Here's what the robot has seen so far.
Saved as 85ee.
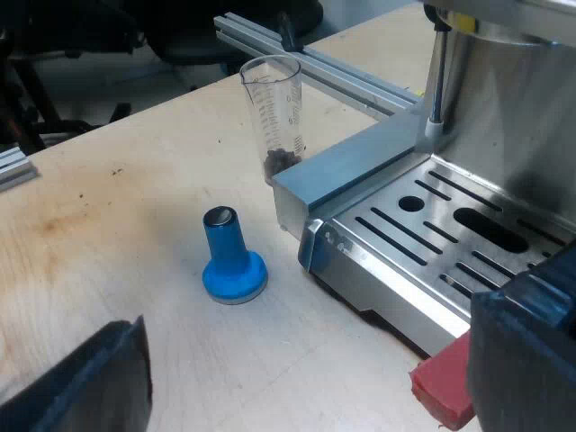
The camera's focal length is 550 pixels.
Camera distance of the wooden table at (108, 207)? Roughly 53.1 centimetres.
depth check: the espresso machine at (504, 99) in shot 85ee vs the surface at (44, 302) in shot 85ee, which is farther The surface at (44, 302) in shot 85ee.
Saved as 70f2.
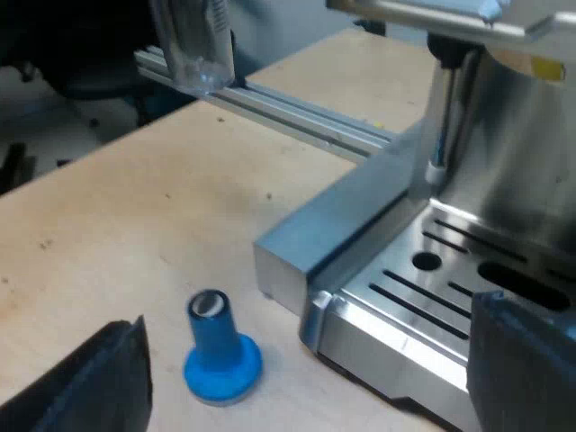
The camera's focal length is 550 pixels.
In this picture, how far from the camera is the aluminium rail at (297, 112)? Roughly 57.2 centimetres.
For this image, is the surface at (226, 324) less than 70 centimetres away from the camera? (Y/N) Y.
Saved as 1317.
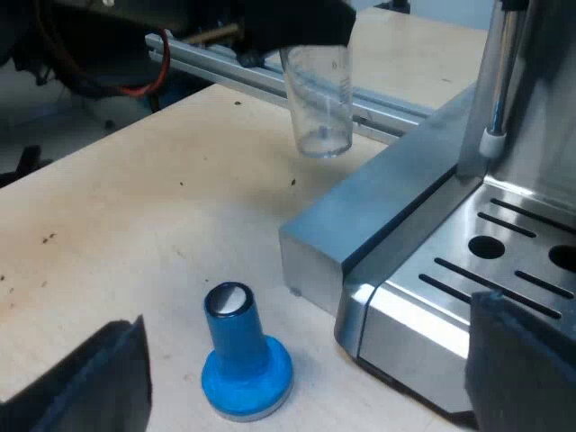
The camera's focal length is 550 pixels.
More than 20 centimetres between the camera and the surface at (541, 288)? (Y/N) Y.
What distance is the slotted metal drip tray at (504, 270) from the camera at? Roughly 28.6 centimetres.
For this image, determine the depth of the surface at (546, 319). Roughly 26.0 centimetres.
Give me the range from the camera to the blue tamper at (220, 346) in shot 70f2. Roughly 32.9 centimetres.
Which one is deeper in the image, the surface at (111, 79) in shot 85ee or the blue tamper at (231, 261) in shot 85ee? The surface at (111, 79) in shot 85ee.
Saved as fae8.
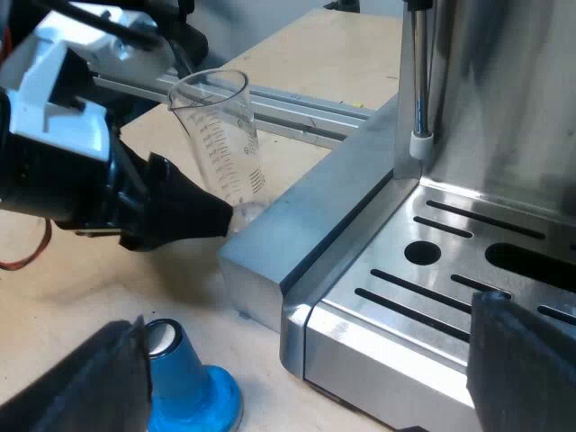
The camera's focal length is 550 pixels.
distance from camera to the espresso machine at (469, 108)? Roughly 29.2 centimetres.
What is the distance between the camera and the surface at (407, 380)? Roughly 24.4 centimetres.
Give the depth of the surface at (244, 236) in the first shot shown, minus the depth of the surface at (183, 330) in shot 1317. 13.6 centimetres.
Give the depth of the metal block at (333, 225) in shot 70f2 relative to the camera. Roughly 39.7 centimetres.
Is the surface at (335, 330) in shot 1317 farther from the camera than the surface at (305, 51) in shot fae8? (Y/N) N.
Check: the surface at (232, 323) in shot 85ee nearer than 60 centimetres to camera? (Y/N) Y.
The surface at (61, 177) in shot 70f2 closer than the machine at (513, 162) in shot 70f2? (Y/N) N.
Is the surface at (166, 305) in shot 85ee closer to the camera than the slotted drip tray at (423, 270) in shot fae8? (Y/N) N.
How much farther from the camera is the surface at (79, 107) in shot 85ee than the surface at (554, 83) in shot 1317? 194.7 centimetres.
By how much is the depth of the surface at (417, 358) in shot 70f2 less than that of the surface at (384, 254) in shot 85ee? 6.8 centimetres.
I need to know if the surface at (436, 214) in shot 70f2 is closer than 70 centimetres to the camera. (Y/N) Y.
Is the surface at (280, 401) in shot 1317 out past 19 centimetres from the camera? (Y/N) Y.
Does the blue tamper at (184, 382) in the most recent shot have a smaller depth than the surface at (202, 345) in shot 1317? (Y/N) Y.
